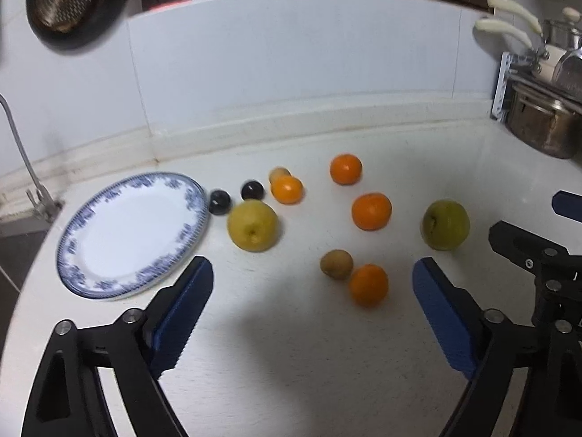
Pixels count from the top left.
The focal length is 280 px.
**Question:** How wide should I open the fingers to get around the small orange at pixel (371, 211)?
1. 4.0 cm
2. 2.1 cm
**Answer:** 1. 4.0 cm

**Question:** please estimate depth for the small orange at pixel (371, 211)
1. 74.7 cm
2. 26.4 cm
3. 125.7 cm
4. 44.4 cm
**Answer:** 2. 26.4 cm

